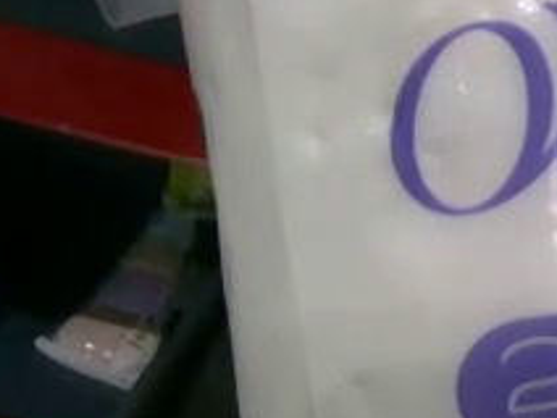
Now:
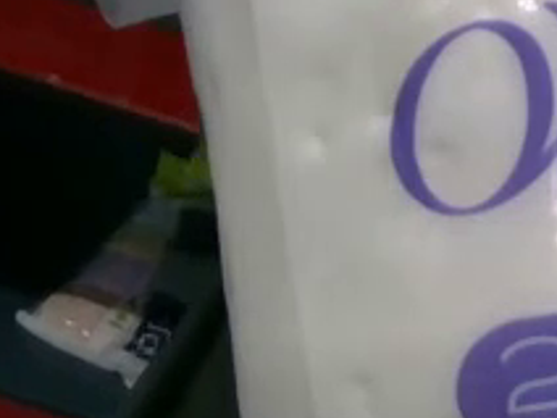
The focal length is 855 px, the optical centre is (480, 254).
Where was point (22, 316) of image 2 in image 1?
[41, 342]
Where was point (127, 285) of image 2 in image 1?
[145, 303]
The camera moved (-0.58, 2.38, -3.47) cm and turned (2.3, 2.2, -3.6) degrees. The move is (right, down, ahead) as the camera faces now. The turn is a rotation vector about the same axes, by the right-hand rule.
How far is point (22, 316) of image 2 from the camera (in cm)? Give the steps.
Same point in image 1: (41, 342)
Lens distortion: too large to triangulate
Depth ≈ 71.7 cm
